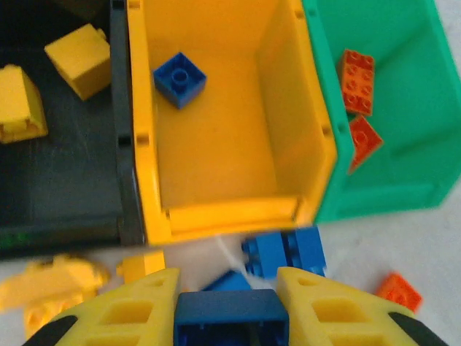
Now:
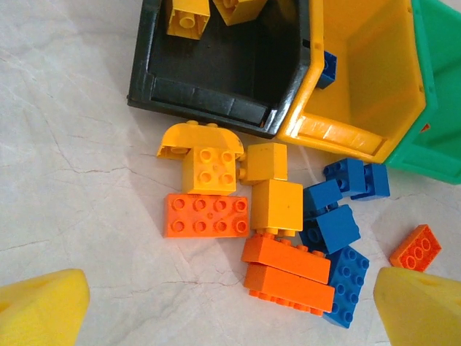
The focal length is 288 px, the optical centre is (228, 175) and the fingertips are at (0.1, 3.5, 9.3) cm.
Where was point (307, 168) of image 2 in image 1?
[221, 250]
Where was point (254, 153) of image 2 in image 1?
[128, 268]
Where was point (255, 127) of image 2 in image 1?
[116, 242]
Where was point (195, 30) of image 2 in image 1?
[36, 127]
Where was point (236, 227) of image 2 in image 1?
out of view
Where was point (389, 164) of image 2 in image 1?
[322, 222]
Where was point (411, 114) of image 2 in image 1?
[322, 166]
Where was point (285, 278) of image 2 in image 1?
out of view
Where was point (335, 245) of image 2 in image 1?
out of view
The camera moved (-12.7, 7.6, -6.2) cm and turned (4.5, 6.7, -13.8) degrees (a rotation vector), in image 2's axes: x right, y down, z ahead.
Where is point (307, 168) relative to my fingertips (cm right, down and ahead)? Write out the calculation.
Match in image 1: (221, 250)
Lens distortion: small
With the camera's turn undone = (221, 250) rotated by (-4.5, -6.7, 13.8) degrees = (166, 268)
Parallax in x = 166 - 307 = -141 px
Pixels from centre = 166 - 228 = -62 px
Depth = (focal length * move right - pixels from centre * move ahead) / parallax = (288 * (-12.7) - (-62) * (-6.2)) / (-141) = (-3657.6 - 384.4) / (-141) = -4042 / (-141) = 28.7 cm
Right of the camera = (x - centre x) * depth / focal length = (307 - 228) * 28.7 / 288 = 7.9 cm
Down from the camera = (y - centre y) * depth / focal length = (168 - 175) * 28.7 / 288 = -0.7 cm
Offset = (right, down, depth) - fingertips = (7.9, -0.7, 28.7) - (0.1, 3.5, 9.3) = (7.8, -4.2, 19.4) cm
Would closing now pinch that exact spot? no
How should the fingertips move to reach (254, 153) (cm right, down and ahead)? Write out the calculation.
Match in image 1: (128, 268)
Lens distortion: small
With the camera's turn undone = (128, 268) rotated by (-4.5, -6.7, 13.8) degrees = (61, 266)
Parallax in x = 61 - 254 = -193 px
Pixels from centre = 61 - 228 = -167 px
Depth = (focal length * move right - pixels from centre * move ahead) / parallax = (288 * (-12.7) - (-167) * (-6.2)) / (-193) = (-3657.6 - 1035.4) / (-193) = -4693 / (-193) = 24.3 cm
Right of the camera = (x - centre x) * depth / focal length = (254 - 228) * 24.3 / 288 = 2.2 cm
Down from the camera = (y - centre y) * depth / focal length = (153 - 175) * 24.3 / 288 = -1.9 cm
Offset = (right, down, depth) - fingertips = (2.2, -1.9, 24.3) - (0.1, 3.5, 9.3) = (2.1, -5.4, 15.0) cm
Would closing now pinch that exact spot? no
